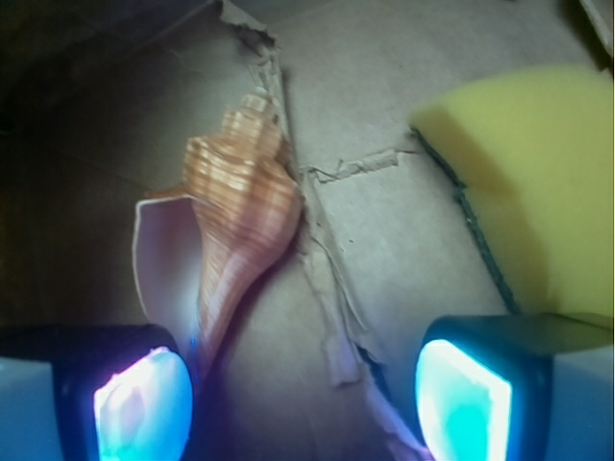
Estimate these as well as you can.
Measure the straight-line distance from the point at 356,314 to the shell at 234,215. Roughly is fine. 4 cm
The point at 367,154 to the point at 380,404, how far? Roughly is fine. 6 cm
what depth is the point at 380,404 at
Roughly is fine. 7 cm
